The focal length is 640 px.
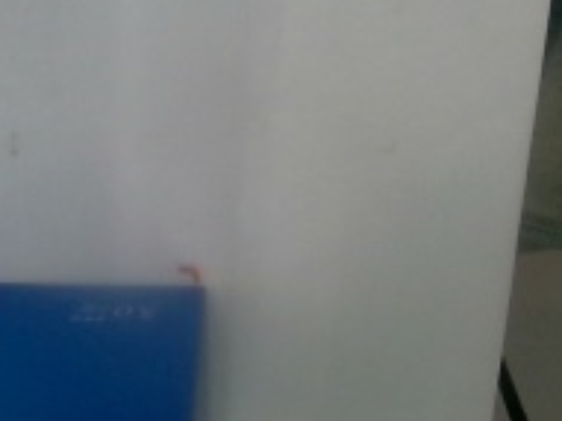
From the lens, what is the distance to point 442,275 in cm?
29.7

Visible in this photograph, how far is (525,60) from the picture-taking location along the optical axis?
0.271 metres

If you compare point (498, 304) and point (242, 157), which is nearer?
point (242, 157)

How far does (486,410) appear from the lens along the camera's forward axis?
0.320m

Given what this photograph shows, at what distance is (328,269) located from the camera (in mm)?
291

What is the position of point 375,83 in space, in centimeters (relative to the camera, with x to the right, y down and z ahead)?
(3.8, -5.3, 26.9)

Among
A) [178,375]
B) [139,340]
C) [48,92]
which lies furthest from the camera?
[48,92]

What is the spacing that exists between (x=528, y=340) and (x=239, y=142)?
36.42 inches

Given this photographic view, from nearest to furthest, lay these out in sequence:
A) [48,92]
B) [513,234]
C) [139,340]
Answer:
1. [139,340]
2. [48,92]
3. [513,234]

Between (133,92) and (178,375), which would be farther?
(133,92)

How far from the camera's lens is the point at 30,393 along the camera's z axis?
7.86 inches

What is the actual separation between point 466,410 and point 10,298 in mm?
220

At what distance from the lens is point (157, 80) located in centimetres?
26.1

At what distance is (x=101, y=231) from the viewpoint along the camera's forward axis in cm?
27.8

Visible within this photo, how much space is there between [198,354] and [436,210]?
123 mm

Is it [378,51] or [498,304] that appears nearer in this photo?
[378,51]

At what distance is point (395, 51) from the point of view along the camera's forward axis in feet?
0.872

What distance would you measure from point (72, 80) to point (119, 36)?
27 millimetres

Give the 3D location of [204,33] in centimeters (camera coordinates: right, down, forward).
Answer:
(-3.2, -7.2, 25.7)

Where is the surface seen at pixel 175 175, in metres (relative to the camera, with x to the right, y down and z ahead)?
(-0.046, -0.015, 0.273)

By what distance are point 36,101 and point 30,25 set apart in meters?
0.031

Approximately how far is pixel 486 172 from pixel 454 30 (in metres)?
0.062

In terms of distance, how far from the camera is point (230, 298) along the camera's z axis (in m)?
0.292
